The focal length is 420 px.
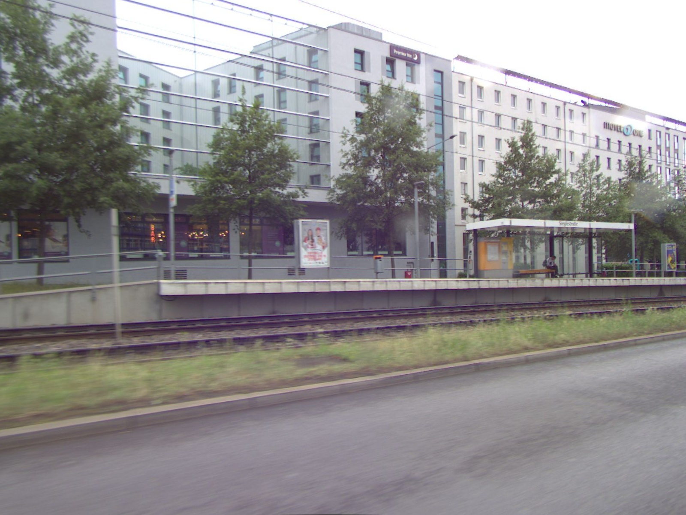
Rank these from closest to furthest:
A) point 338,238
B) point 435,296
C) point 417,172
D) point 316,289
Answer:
1. point 316,289
2. point 435,296
3. point 417,172
4. point 338,238

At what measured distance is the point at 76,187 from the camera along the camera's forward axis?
21.2m

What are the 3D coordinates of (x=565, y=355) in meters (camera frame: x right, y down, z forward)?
(3.66, 1.56, 7.04)

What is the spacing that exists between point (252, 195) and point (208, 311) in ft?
47.5

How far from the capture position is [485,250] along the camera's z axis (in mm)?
21364

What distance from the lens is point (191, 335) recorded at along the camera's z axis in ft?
30.6

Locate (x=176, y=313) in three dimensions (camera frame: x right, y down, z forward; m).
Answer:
(-5.13, 1.64, 12.80)

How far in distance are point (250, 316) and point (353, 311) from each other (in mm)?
3558

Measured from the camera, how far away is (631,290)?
25.5 metres

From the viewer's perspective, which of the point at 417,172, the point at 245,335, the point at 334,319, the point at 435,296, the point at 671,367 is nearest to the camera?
the point at 671,367

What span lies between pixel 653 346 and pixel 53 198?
80.6 feet

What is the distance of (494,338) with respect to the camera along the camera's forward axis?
24.1ft

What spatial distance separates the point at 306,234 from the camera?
55.5 feet

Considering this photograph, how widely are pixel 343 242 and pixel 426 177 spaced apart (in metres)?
10.3

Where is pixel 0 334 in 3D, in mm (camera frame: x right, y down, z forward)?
(-7865, 1695, 9484)

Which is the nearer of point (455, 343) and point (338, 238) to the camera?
point (455, 343)

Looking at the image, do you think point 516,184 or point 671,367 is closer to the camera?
point 671,367

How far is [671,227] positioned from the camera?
47.4 m

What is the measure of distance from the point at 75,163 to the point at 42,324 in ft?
45.6

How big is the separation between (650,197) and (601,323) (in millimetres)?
48581

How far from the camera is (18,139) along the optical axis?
1926cm

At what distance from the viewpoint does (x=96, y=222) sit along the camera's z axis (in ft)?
99.7

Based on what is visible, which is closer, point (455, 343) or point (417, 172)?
point (455, 343)
